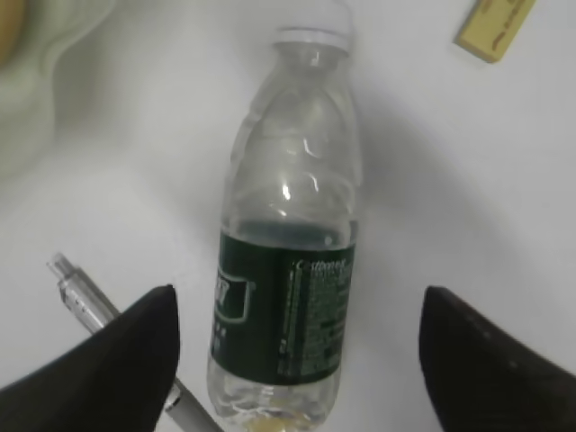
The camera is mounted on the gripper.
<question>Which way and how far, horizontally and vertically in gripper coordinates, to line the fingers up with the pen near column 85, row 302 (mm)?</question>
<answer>left: 102 and down: 53</answer>
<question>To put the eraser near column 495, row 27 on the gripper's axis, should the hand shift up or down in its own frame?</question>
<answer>up</answer>
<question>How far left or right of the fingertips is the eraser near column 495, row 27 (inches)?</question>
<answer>right: 3.5</answer>
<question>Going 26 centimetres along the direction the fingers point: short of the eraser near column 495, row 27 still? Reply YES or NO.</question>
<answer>NO</answer>
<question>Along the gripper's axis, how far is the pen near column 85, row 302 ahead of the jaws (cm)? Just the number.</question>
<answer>8.5</answer>
